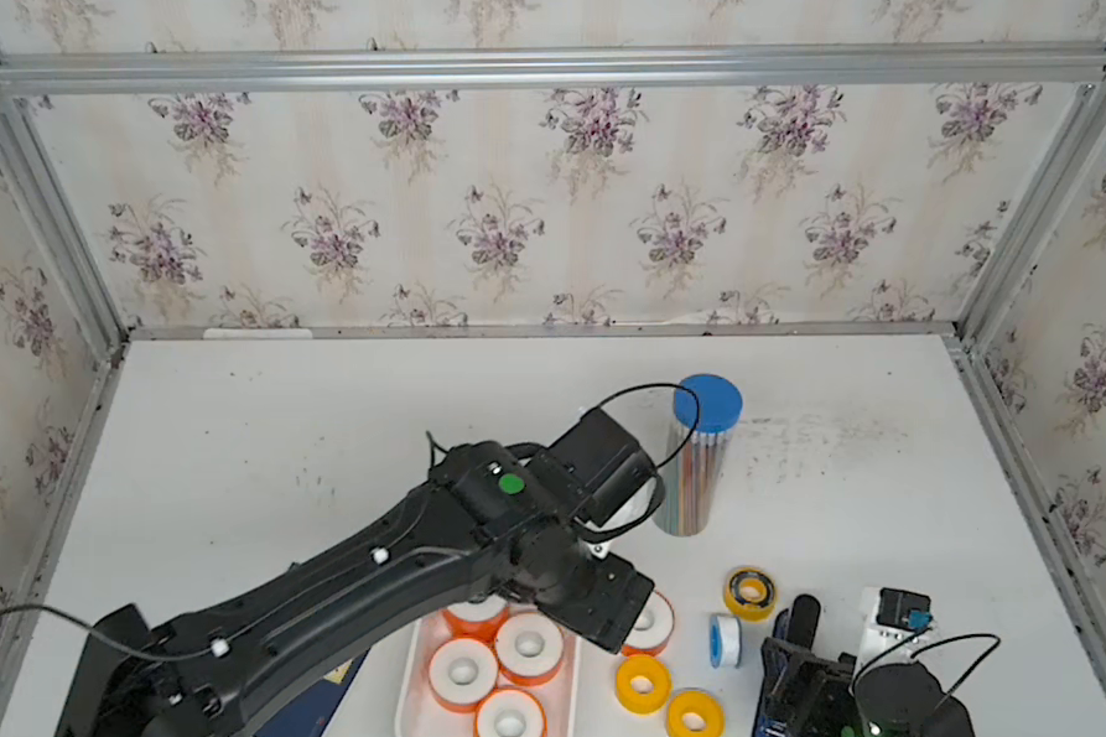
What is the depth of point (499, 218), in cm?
115.0
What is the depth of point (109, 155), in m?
1.062
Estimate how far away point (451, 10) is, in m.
0.955
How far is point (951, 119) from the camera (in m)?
1.053
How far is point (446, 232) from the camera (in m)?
1.162
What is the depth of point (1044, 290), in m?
1.154
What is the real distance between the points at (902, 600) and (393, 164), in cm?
73.9
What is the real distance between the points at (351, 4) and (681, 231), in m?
0.489
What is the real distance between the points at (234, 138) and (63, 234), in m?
0.255
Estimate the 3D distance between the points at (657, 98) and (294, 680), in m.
0.801
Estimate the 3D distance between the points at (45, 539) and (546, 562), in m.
0.763
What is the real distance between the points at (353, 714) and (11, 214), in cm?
69.9
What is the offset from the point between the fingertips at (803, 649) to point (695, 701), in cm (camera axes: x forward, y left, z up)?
6.7, 8.5, -6.9
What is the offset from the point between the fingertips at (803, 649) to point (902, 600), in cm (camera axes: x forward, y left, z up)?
-11.7, -4.1, 6.9
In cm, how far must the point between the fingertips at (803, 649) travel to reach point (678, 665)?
14.5
